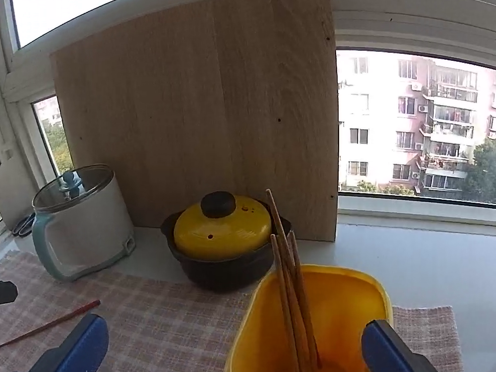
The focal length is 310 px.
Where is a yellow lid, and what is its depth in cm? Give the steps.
Position in the image: (225, 226)
Endpoints: (222, 191), (222, 259)
Size in the image = 259 - 191 = 68 px
Real size ~ 9.8 cm
Depth = focal length * real size / size in the image = 310 * 9.8 / 68 = 44.7 cm
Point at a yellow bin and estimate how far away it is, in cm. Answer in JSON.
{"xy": [347, 298], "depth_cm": 26.6}
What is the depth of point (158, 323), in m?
0.412
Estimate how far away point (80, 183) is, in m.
0.500
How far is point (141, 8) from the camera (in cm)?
41.6
